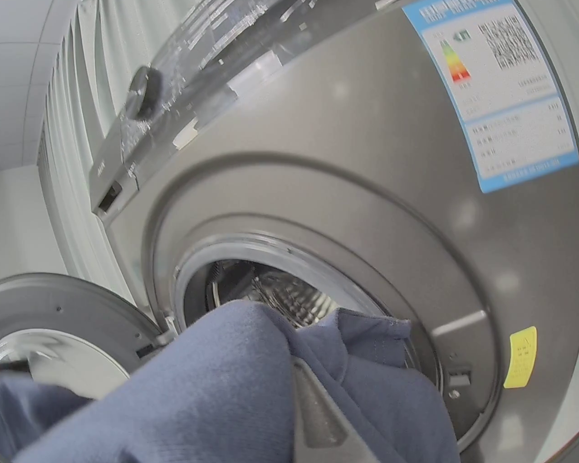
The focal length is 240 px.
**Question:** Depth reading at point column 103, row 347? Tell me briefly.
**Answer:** It's roughly 271 millimeters from the lens.

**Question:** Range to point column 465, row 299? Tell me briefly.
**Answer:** Point column 465, row 299 sits about 130 millimeters away.

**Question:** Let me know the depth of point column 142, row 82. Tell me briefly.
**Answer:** Roughly 185 millimeters.

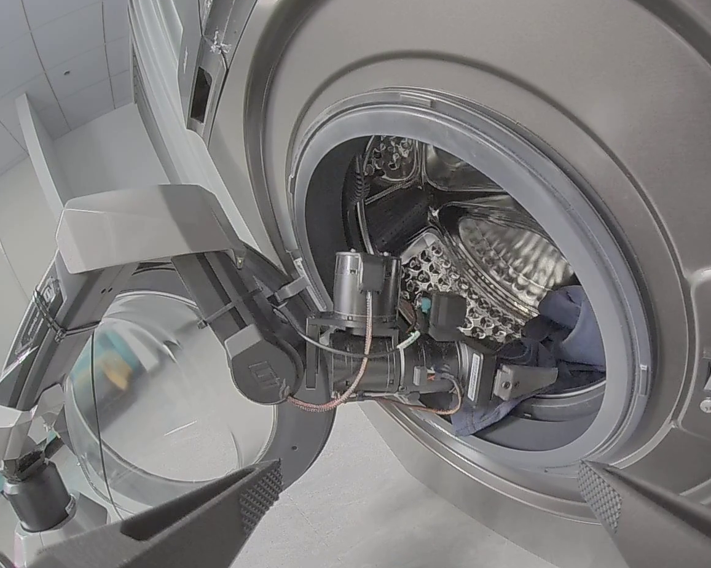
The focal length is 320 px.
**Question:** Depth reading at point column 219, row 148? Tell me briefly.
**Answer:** It's roughly 367 millimeters from the lens.

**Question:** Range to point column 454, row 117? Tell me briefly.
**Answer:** Point column 454, row 117 sits about 122 millimeters away.

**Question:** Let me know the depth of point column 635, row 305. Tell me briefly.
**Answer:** Roughly 94 millimeters.

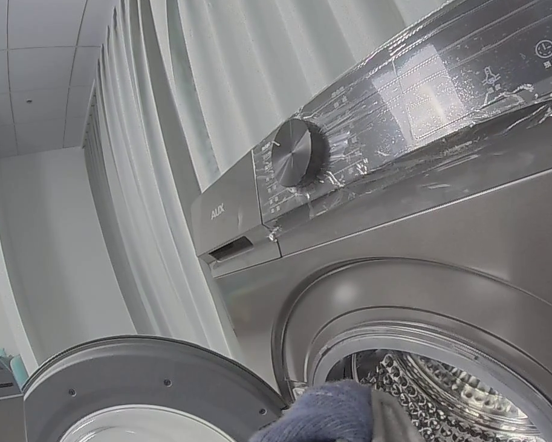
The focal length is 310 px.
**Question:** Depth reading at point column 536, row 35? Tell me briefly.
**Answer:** It's roughly 114 millimeters from the lens.

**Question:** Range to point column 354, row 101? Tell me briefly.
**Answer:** Point column 354, row 101 sits about 225 millimeters away.

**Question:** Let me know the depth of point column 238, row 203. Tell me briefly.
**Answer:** Roughly 377 millimeters.

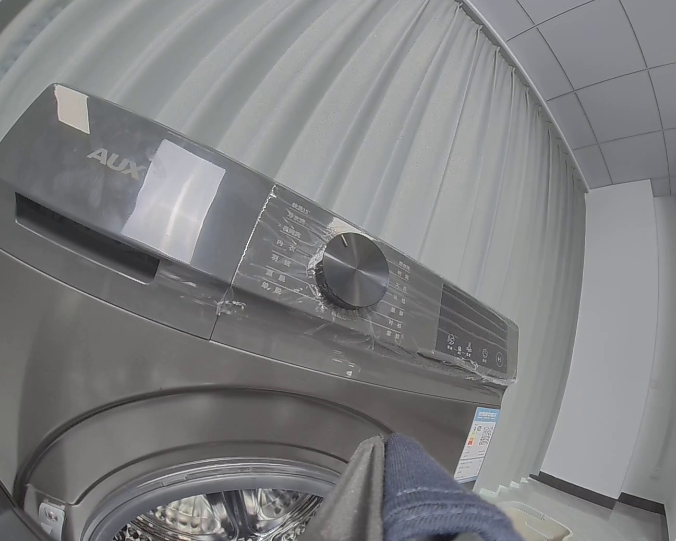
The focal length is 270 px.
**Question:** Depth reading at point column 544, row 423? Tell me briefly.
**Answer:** It's roughly 1518 millimeters from the lens.

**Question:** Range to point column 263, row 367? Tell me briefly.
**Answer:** Point column 263, row 367 sits about 186 millimeters away.

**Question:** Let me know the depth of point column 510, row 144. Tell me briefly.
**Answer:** Roughly 1401 millimeters.

